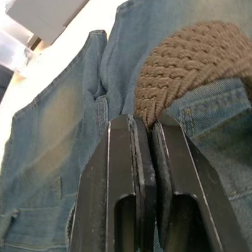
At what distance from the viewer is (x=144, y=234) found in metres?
0.065

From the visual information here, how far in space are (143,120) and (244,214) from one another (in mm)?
89

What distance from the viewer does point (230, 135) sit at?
154 millimetres

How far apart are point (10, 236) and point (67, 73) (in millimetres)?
262

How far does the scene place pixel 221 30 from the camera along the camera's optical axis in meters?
0.076

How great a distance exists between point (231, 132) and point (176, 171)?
4.28 inches

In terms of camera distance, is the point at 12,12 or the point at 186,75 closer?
the point at 186,75

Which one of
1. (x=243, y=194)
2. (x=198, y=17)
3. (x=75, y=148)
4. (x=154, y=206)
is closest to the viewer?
(x=154, y=206)

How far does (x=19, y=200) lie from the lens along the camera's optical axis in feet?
1.143

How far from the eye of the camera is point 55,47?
22.30 inches

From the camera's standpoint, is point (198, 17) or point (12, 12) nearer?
point (198, 17)

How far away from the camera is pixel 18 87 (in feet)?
2.175

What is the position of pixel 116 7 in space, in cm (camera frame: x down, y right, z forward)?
(-20.1, -1.6, 40.1)

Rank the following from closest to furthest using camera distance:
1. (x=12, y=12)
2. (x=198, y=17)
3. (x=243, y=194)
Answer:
(x=243, y=194)
(x=198, y=17)
(x=12, y=12)

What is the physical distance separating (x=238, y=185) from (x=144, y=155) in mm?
94

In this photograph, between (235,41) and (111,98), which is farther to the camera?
(111,98)

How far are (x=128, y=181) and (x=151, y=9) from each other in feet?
0.958

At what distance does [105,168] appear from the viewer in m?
0.064

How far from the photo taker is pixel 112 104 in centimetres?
26.7

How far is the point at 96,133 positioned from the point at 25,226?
0.153 metres

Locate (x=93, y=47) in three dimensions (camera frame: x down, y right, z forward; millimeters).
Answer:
(-122, -51, 372)

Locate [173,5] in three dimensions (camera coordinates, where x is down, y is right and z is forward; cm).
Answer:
(-14.0, 5.5, 27.1)

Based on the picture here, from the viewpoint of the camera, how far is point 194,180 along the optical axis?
0.061 m
